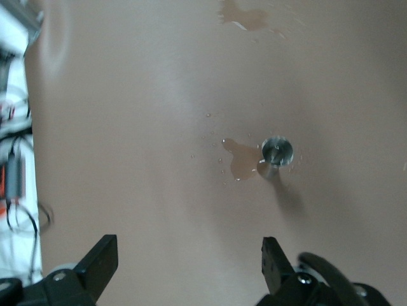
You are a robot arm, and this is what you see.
Seen from my wrist camera, is the small metal cup @ (277,151) above or below my line, and how far? No need to be exact.
5 cm up
Along the approach axis only, how far from the fingertips to the small metal cup @ (277,151)? No need to be exact.
24 cm
Is the small metal cup @ (277,151) found on the right side of the jaws from the camera's view? Reply YES or NO.
YES
